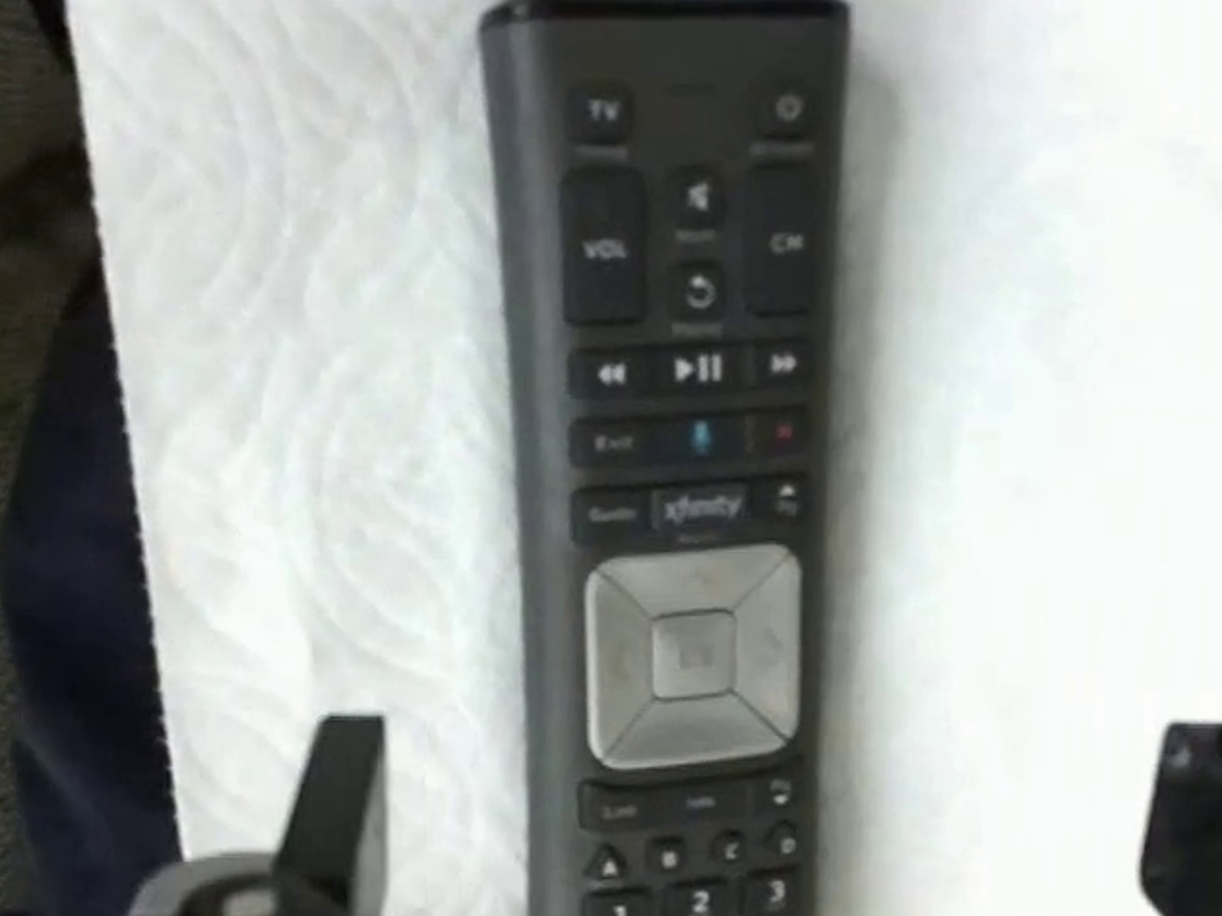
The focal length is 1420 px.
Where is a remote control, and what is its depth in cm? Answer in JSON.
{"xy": [663, 88], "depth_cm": 19.0}
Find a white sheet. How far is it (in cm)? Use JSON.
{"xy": [1083, 49], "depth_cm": 20.2}
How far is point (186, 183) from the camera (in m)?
0.202
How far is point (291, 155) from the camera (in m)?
0.202
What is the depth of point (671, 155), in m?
0.193
